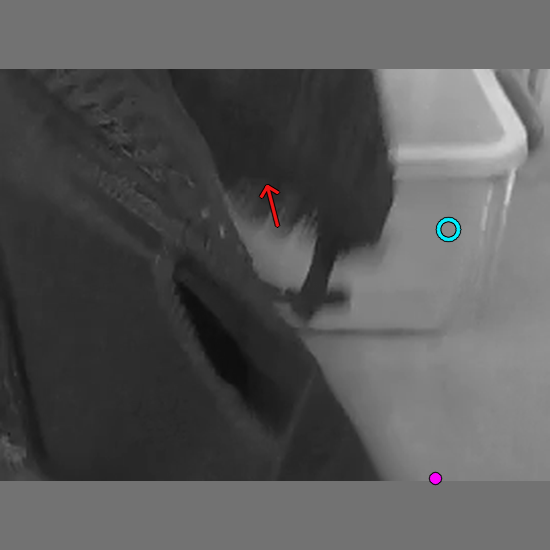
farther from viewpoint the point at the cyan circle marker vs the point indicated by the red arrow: the point at the cyan circle marker
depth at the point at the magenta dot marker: 16.8 inches
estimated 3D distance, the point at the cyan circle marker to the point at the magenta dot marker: 5.4 inches
